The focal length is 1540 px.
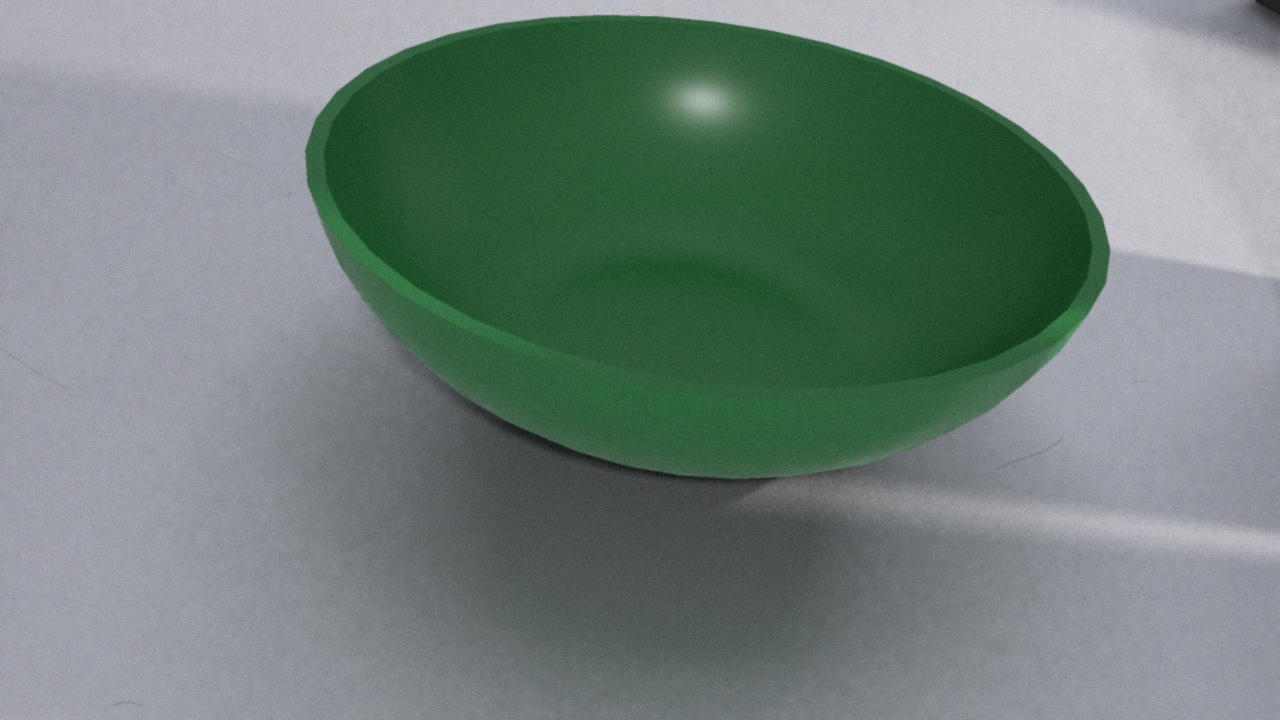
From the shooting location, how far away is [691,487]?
25.4cm

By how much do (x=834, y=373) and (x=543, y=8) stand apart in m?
0.184

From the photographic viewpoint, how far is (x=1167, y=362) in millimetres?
304

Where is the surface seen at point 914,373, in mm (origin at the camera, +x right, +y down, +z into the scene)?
(49, 2, 276)

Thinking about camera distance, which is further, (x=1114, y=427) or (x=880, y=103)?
(x=880, y=103)

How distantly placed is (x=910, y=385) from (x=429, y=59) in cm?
12.6

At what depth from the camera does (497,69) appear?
0.307 m

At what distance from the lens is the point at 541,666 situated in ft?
0.712

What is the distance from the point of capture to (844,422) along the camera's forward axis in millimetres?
215

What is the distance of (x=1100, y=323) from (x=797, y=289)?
0.064 m

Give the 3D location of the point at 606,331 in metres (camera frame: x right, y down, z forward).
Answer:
(-0.006, -0.005, 0.283)

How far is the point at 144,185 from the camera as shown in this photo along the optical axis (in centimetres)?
31.7

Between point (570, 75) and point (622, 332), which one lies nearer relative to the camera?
point (622, 332)

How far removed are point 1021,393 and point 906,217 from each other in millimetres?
43

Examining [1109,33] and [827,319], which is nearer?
[827,319]

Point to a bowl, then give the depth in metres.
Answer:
(702, 239), 0.315 metres

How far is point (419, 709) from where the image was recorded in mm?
208

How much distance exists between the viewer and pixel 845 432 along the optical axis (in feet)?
0.713
